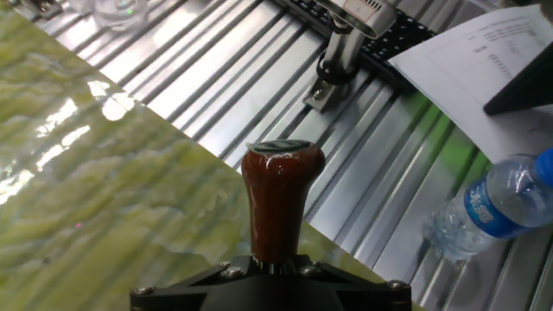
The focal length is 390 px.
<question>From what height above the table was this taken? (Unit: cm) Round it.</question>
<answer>roughly 41 centimeters</answer>
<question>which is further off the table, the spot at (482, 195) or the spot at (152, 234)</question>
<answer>the spot at (482, 195)</answer>
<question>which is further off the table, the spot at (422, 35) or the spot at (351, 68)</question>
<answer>the spot at (351, 68)</answer>
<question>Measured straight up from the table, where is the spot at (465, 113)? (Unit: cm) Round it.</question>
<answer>roughly 5 centimeters</answer>
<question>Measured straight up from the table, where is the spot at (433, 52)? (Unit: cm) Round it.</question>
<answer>roughly 4 centimeters</answer>
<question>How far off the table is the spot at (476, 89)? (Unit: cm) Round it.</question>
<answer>roughly 5 centimeters</answer>
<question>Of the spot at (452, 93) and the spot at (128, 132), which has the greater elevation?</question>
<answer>the spot at (452, 93)</answer>
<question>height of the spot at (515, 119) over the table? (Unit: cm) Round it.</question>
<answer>roughly 5 centimeters</answer>
